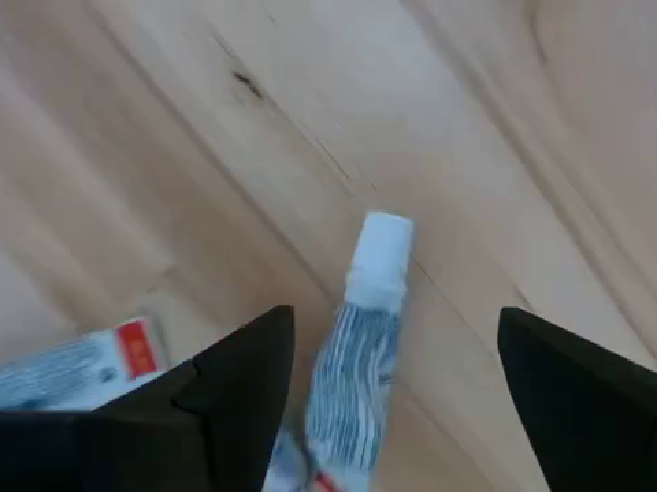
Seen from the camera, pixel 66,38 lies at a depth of 138 millimetres.
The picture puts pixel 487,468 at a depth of 163 millimetres.
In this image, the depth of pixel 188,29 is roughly 135 millimetres.
